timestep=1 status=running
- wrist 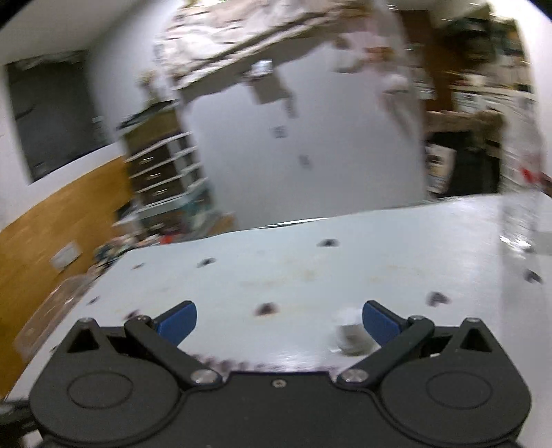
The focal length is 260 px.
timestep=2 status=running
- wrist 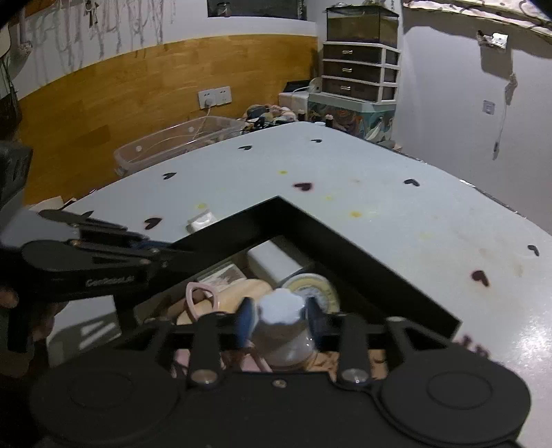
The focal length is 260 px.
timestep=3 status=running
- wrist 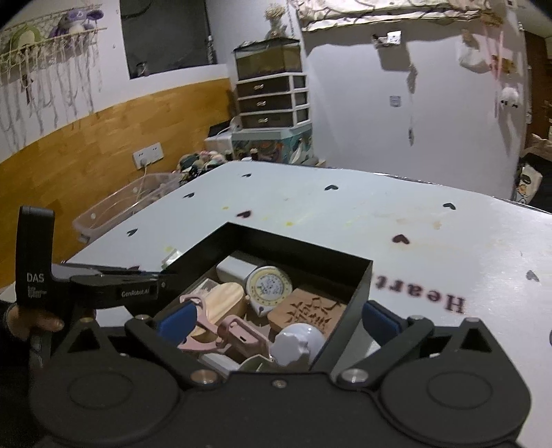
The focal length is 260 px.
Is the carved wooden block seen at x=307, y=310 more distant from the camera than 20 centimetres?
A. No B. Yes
B
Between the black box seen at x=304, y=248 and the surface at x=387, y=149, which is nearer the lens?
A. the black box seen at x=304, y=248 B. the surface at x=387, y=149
A
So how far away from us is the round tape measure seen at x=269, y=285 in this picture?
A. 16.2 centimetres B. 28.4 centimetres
B
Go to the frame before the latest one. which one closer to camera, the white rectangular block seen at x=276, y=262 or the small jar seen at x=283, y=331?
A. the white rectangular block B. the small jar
B
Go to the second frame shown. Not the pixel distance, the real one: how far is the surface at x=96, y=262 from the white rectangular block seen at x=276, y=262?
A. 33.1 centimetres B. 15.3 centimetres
B
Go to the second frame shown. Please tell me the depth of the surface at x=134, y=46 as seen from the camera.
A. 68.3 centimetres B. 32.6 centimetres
A
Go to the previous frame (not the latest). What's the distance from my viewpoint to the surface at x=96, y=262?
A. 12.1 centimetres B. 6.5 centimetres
A
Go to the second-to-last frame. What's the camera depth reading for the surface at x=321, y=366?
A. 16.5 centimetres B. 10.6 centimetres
A
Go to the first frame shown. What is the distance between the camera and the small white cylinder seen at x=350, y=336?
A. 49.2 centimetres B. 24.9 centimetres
B
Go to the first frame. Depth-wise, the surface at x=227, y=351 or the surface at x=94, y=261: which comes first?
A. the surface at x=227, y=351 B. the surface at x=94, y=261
A
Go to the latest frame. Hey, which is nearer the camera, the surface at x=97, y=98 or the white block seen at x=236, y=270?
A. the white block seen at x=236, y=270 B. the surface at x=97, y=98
A
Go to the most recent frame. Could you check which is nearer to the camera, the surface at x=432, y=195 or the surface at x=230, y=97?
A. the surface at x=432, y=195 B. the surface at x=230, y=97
A
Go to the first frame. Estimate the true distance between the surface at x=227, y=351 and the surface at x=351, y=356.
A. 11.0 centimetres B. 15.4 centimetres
B
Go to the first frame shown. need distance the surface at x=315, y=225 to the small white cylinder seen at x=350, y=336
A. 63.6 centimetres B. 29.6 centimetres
B
